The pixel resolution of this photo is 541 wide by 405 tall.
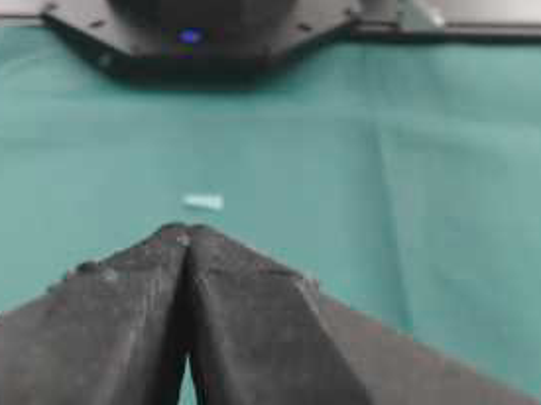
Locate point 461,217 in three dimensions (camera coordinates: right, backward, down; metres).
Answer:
(0.096, -0.640, 0.007)

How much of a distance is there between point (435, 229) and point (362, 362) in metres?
0.560

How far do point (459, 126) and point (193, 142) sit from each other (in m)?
0.151

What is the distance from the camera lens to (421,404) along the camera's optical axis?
0.068 metres

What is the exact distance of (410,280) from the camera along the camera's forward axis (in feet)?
1.947

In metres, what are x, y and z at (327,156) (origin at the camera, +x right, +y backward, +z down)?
(0.030, -0.674, -0.025)

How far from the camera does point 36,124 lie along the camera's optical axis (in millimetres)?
680

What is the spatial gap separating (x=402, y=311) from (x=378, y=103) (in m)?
0.184

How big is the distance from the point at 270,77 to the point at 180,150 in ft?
0.305

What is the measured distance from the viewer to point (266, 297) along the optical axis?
93 millimetres

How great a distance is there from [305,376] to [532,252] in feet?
1.847

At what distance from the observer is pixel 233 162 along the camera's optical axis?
26.11 inches

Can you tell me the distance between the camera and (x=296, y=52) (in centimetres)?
74.1

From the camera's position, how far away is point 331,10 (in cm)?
77.8

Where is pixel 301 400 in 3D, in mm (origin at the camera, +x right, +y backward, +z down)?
(2, -68, 11)

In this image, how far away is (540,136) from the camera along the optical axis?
0.707 meters

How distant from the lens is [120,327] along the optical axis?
84 mm

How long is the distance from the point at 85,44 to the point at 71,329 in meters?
0.668
